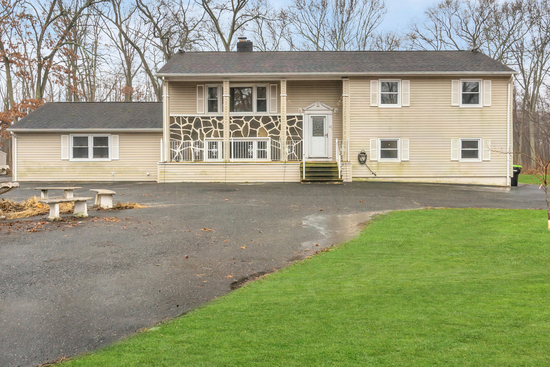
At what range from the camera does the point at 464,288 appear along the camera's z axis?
580 cm

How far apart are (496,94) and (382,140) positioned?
5.72 meters

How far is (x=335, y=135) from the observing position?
2375 centimetres

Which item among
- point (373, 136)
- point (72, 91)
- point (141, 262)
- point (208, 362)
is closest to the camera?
point (208, 362)

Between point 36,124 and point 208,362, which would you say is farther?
point 36,124

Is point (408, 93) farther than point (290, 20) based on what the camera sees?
No

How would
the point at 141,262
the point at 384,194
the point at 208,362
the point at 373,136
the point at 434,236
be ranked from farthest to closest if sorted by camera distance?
1. the point at 373,136
2. the point at 384,194
3. the point at 434,236
4. the point at 141,262
5. the point at 208,362

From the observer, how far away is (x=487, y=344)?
3988 millimetres

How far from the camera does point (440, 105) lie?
2302 centimetres

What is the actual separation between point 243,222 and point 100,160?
53.9 feet

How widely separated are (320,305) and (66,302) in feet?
9.21

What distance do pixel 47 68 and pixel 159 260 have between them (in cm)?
3187

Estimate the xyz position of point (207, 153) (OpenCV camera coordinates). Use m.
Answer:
(-3.25, -1.45, 23.66)

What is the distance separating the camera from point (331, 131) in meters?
23.3

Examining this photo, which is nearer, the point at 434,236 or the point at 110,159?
the point at 434,236

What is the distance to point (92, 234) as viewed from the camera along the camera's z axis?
906 centimetres

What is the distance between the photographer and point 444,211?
11.9 meters

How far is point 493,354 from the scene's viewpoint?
378 cm

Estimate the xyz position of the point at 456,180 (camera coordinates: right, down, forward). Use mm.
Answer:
(8487, -140, 23038)

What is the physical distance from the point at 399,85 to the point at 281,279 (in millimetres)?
18491

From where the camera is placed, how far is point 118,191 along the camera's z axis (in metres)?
17.2

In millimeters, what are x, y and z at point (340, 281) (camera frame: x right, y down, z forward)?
(839, 1255, 6255)

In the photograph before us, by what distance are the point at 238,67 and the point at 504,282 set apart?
19.5 meters
